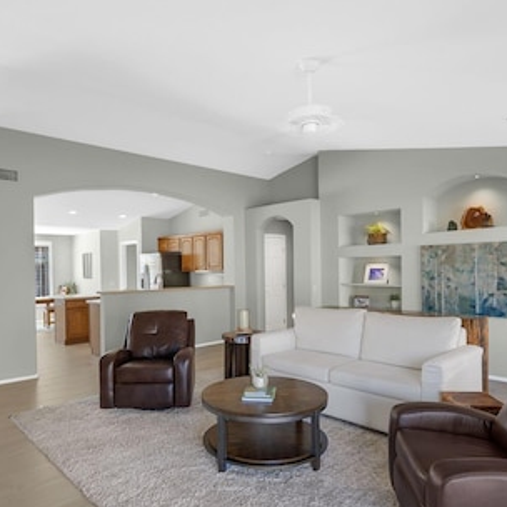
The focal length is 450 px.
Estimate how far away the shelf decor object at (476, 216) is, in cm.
541.4
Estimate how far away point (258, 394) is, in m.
3.008
